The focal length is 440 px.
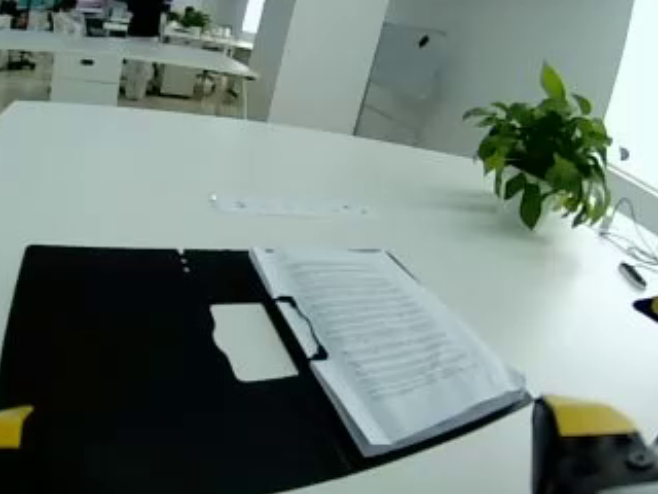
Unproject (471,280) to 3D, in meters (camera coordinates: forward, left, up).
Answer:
(0.635, -0.218, -0.053)

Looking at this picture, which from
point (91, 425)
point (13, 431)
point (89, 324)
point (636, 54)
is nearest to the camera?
point (13, 431)

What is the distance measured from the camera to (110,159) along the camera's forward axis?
0.695 meters

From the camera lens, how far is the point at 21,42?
6.587ft

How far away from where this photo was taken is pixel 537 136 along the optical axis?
90.2 centimetres

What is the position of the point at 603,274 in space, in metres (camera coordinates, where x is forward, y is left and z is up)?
(0.840, -0.625, -0.074)

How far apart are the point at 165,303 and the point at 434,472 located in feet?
0.958

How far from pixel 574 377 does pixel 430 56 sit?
3.213 metres

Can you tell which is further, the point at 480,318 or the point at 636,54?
the point at 636,54

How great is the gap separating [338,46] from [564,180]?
2449mm

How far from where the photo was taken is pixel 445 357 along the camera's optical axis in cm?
42.5

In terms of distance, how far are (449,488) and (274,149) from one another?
0.874m

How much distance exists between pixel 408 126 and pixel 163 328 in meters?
3.470

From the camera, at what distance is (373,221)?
0.757 meters

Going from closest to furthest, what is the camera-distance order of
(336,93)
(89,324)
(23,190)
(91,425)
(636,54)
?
(91,425), (89,324), (23,190), (636,54), (336,93)

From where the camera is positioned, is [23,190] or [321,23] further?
[321,23]

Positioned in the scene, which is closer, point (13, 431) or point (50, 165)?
point (13, 431)

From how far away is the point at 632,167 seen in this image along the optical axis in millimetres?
2012

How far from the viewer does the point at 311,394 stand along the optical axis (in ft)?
1.161

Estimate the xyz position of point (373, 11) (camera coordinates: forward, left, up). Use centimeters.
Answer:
(280.7, -35.5, 169.7)

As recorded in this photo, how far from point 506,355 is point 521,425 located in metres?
0.117

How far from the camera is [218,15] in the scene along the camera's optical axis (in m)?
5.988

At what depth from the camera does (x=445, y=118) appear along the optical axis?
3.220 m
